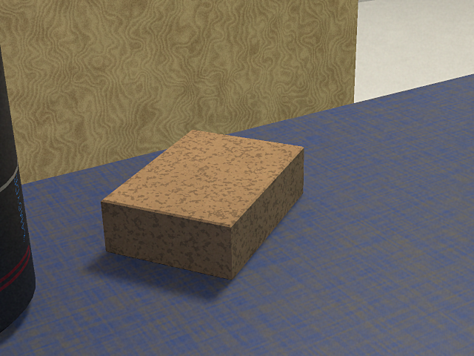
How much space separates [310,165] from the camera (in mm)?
476

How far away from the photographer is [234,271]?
365mm

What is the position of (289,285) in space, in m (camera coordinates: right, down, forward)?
(0.024, 0.048, 0.361)

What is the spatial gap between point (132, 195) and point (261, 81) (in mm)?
470

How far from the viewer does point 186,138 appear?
44.2cm

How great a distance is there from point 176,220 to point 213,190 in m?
0.029

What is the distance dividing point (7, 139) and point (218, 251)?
0.344 feet

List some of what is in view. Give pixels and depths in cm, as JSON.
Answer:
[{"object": "box", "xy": [204, 202], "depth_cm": 37.3}]

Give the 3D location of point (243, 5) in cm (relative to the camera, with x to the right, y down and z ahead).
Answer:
(0.6, -16.8, 78.8)

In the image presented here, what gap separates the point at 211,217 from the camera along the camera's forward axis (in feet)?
1.179

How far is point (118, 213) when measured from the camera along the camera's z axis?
1.235ft

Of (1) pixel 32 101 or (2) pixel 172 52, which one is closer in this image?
(1) pixel 32 101

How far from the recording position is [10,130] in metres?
0.319

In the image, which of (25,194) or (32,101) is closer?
(25,194)

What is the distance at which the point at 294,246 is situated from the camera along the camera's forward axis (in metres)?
0.391

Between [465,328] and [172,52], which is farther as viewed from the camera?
[172,52]

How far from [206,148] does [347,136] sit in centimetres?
12.2

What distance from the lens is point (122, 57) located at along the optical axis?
29.22 inches
